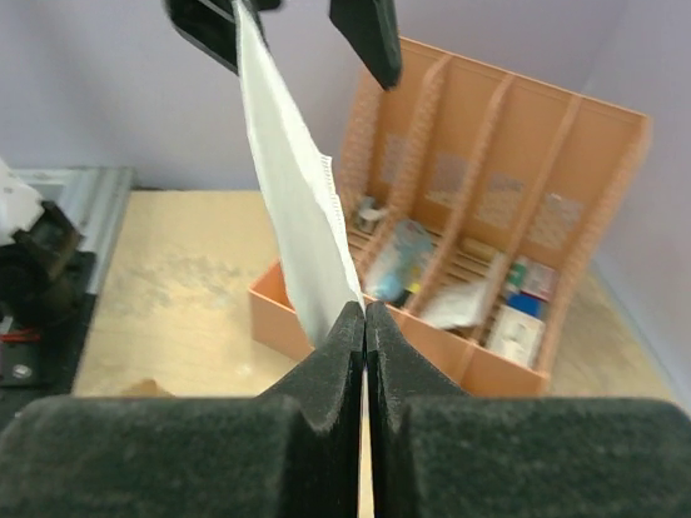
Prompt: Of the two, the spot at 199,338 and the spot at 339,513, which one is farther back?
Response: The spot at 199,338.

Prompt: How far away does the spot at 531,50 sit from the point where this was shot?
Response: 74.3 centimetres.

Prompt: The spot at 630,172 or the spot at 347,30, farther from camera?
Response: The spot at 630,172.

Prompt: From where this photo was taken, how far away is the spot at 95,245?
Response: 68.8 centimetres.

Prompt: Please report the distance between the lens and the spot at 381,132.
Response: 70.3 centimetres.

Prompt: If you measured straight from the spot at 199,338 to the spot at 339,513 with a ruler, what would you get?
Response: 56.7 centimetres.

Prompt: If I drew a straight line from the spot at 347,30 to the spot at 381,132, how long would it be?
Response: 46.4 centimetres.

